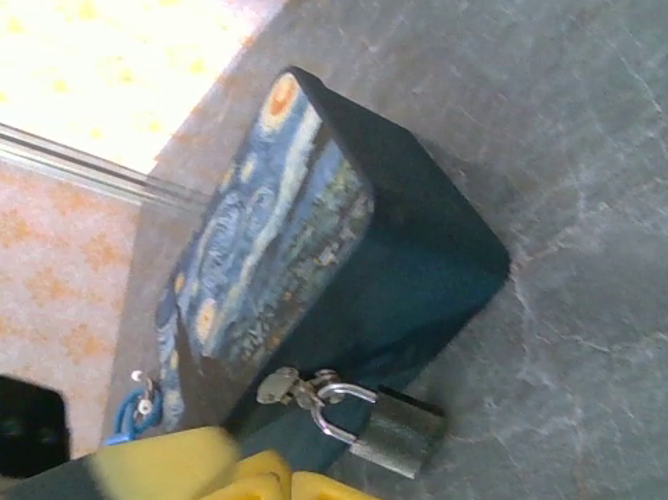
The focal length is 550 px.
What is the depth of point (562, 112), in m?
0.210
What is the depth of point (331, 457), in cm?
27.6
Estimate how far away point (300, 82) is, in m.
0.241
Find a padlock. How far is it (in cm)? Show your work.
Location: (405, 426)
Opposite edges: (317, 399), (432, 445)
Size in the image = sqrt((432 - 317)^2 + (445 - 399)^2) = 124 px
Actual size ≈ 5.0 cm
Depth = focal length * actual size / size in the image = 550 * 5.0 / 124 = 22.2 cm
